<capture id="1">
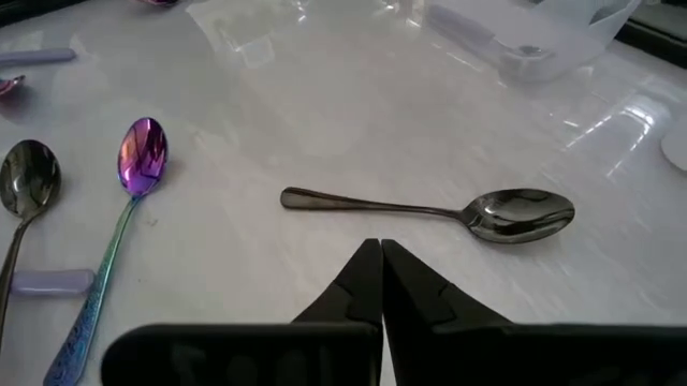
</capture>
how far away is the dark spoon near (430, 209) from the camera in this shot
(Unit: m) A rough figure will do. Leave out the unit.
0.25
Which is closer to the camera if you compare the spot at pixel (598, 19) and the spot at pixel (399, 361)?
spot at pixel (399, 361)
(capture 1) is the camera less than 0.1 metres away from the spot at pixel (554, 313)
no
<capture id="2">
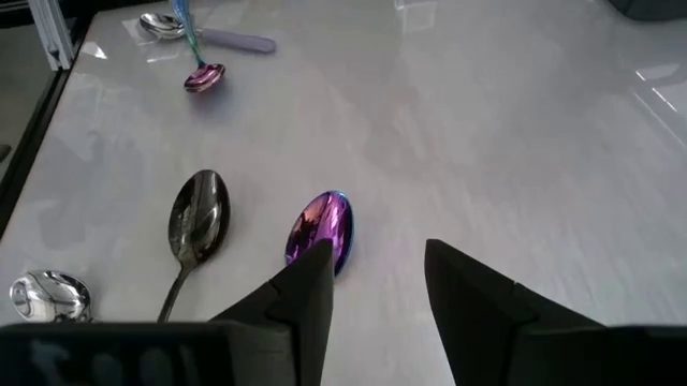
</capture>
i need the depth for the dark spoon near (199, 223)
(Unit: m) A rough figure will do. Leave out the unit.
0.23
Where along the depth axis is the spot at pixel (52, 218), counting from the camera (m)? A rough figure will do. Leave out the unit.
0.27
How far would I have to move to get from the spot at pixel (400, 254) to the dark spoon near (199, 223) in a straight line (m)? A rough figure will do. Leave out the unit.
0.14
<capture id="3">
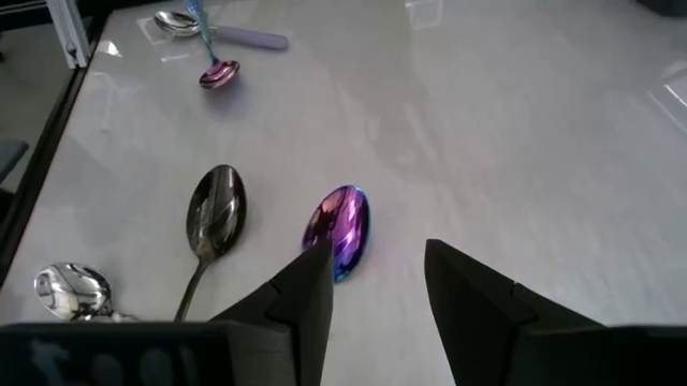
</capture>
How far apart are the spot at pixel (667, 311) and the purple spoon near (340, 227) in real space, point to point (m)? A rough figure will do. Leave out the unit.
0.20
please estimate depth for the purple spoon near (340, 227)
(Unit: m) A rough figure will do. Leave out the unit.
0.22
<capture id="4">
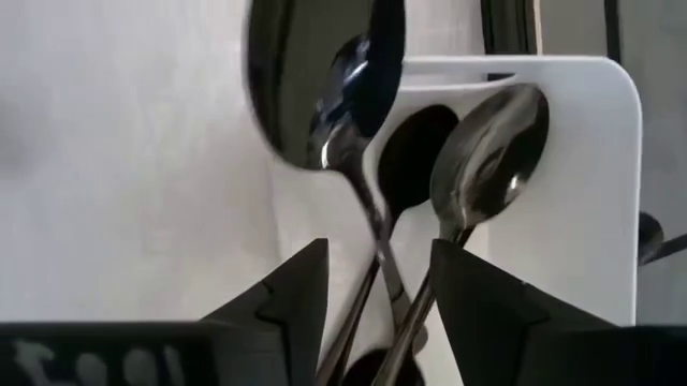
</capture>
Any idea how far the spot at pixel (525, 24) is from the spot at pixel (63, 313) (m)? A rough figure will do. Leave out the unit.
0.27
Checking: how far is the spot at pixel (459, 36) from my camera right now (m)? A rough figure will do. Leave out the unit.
0.20
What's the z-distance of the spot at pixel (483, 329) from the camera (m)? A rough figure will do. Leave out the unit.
0.07
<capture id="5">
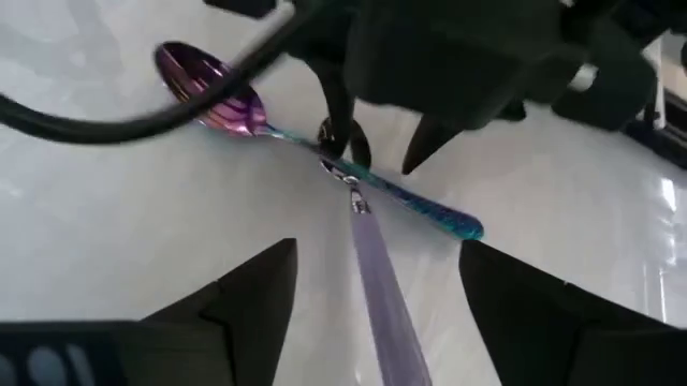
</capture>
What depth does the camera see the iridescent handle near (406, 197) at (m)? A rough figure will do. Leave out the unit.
0.21
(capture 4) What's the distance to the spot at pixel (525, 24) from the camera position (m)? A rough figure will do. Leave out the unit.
0.20
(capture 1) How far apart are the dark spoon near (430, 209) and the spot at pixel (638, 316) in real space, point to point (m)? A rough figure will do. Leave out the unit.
0.14
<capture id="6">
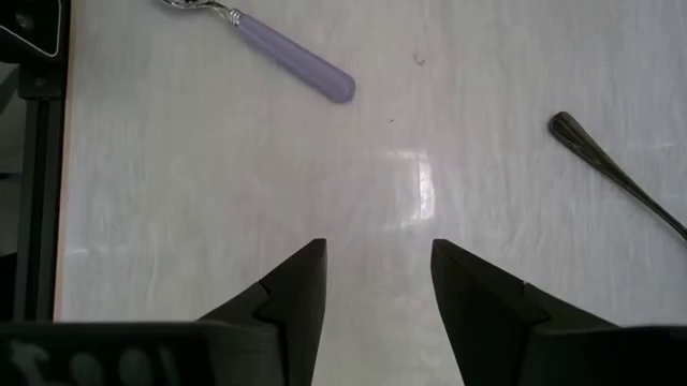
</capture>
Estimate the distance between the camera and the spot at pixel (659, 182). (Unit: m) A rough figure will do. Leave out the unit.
0.24
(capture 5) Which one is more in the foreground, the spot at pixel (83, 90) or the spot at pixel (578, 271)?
spot at pixel (83, 90)
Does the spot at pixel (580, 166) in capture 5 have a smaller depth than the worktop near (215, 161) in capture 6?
no
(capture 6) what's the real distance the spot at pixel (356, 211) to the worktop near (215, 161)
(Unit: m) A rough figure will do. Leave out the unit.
0.10
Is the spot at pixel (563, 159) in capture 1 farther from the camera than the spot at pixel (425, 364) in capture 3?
yes
